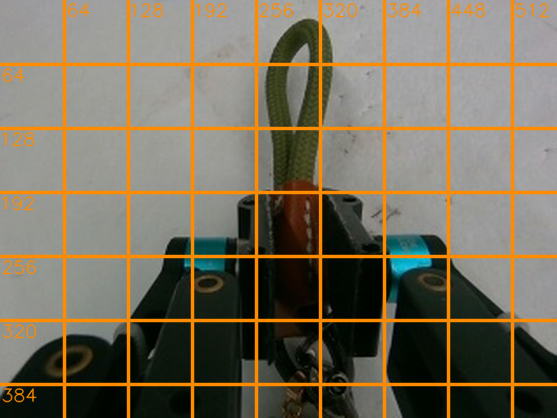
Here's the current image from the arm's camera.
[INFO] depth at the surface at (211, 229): 131 millimetres
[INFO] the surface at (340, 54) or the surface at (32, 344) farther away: The surface at (340, 54)
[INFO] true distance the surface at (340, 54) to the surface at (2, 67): 158 millimetres
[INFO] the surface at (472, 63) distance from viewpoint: 146 millimetres
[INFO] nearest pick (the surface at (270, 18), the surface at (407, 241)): The surface at (407, 241)
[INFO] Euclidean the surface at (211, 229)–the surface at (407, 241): 69 millimetres
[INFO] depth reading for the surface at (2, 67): 172 millimetres
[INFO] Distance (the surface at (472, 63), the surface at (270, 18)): 85 millimetres
